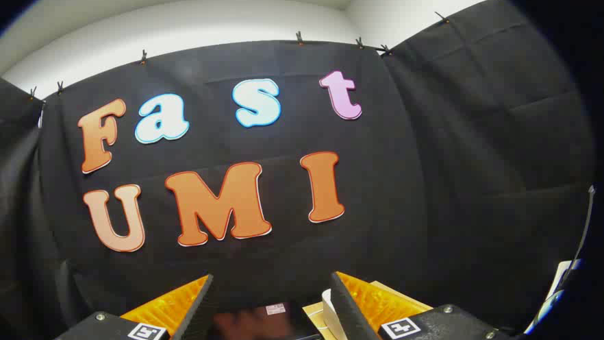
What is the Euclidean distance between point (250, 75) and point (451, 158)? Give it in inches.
approximately 38.2 inches
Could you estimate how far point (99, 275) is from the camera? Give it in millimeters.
approximately 529 millimeters
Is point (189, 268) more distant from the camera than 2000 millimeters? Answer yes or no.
no
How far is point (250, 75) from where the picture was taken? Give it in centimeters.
approximately 83.4 centimeters
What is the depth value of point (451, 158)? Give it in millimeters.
approximately 870 millimeters
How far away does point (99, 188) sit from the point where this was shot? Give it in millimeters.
approximately 595 millimeters
